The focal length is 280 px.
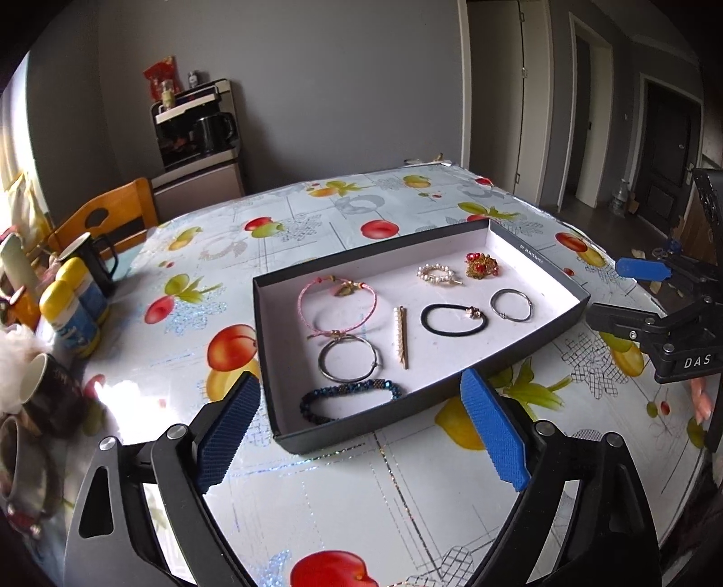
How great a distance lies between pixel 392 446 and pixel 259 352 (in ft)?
0.383

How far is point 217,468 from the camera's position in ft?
0.218

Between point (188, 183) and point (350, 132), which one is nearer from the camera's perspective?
point (188, 183)

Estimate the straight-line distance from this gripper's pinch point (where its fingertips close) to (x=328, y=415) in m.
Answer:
0.083

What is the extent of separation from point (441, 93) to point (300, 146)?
86.0cm

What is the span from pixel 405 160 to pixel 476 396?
1552mm

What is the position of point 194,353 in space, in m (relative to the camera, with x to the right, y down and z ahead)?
(-0.173, 0.057, 0.245)

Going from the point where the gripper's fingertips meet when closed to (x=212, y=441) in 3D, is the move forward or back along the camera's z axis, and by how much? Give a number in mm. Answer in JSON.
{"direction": "back", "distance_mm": 63}

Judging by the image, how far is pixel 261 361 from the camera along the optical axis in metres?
0.189

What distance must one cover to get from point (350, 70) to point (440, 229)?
128.8 cm

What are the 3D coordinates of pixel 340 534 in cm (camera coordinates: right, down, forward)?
(-1.4, 14.7, 12.6)

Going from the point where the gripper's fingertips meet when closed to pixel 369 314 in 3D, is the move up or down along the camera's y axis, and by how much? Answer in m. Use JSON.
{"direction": "up", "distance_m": 0.021}

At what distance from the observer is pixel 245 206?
1.726 ft

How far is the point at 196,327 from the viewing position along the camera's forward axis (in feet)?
0.897

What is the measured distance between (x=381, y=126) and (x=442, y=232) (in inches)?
50.74

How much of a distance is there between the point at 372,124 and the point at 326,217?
45.02 inches

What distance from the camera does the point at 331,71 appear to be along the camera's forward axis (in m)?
1.017

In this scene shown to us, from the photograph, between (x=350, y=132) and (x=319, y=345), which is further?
(x=350, y=132)

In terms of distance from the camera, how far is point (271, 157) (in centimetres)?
121.9

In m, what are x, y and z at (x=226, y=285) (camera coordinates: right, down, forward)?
(-0.174, -0.017, 0.328)

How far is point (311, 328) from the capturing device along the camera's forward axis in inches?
9.85

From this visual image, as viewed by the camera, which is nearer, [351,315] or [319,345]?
[319,345]

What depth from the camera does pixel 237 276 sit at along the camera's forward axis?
13.39 inches

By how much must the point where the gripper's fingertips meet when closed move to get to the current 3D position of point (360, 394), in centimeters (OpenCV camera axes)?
(-0.1, 3.8, 7.2)

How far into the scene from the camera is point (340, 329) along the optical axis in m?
0.252

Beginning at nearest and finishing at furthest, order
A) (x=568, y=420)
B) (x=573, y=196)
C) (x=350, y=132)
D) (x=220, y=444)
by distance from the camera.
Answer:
(x=220, y=444)
(x=568, y=420)
(x=350, y=132)
(x=573, y=196)

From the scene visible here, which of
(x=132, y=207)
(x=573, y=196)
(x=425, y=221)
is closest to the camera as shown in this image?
(x=425, y=221)
